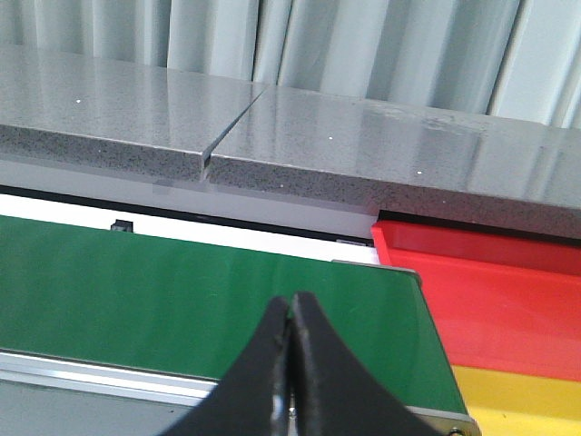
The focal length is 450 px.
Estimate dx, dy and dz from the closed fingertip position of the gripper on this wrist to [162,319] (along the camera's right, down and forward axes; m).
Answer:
(-0.085, 0.041, 0.177)

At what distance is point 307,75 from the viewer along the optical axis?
1.14m

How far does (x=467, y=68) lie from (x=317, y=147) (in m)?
0.67

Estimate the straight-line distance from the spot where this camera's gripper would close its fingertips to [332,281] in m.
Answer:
0.25

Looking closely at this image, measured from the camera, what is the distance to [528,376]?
1.127ft

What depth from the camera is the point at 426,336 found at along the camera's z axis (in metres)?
0.31

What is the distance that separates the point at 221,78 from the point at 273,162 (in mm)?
621

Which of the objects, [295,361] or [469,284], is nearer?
[295,361]

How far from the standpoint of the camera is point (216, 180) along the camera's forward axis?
54.3 centimetres

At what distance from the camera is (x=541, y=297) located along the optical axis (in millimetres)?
512

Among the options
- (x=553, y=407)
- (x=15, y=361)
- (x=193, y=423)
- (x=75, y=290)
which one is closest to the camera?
(x=193, y=423)

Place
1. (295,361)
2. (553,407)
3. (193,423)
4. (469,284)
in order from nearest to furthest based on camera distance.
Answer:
1. (193,423)
2. (295,361)
3. (553,407)
4. (469,284)

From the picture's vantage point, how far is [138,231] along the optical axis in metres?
0.54

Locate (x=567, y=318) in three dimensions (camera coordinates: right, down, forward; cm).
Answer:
(29.7, 11.8, 47.9)

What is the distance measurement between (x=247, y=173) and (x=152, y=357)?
30.3 centimetres

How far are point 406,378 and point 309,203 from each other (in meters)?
0.31

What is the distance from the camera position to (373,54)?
1.10 meters

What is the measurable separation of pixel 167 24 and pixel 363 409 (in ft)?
3.95

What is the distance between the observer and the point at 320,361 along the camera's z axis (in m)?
0.08

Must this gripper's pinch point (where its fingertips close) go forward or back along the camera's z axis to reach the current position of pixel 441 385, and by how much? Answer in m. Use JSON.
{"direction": "forward", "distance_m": 0.156}

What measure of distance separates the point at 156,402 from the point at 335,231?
35.5 centimetres

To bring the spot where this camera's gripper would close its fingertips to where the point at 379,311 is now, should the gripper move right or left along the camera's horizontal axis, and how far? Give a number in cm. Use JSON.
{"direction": "right", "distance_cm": 6.6}

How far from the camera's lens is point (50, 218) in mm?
540

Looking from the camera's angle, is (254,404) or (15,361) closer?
(254,404)

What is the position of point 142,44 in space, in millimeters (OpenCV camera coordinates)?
(-363, -406, 1121)

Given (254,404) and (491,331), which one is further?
(491,331)

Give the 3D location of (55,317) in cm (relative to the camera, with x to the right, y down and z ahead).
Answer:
(-14.5, 6.9, 28.3)
